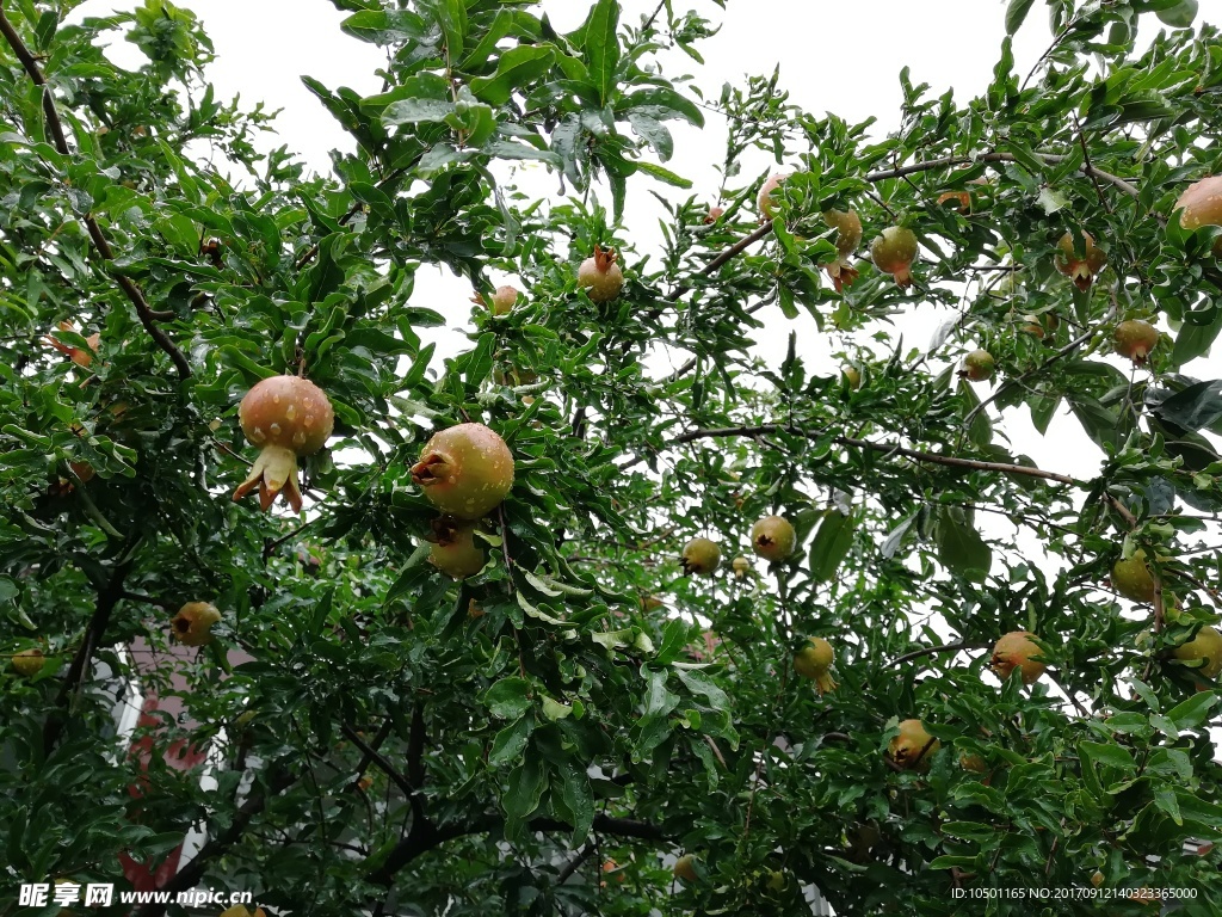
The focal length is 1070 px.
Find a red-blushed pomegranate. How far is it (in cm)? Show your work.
Location: (283, 435)
Endpoints: (265, 509), (296, 376)
Apparent span = sqrt((296 - 265)^2 + (509 - 376)^2) = 137 px
Real span: about 10.3 cm
Depth = focal length * real span / apparent span = 1070 * 10.3 / 137 = 80.4 cm
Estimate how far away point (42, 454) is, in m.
1.058
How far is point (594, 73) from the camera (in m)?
0.870
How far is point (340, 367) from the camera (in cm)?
88.8
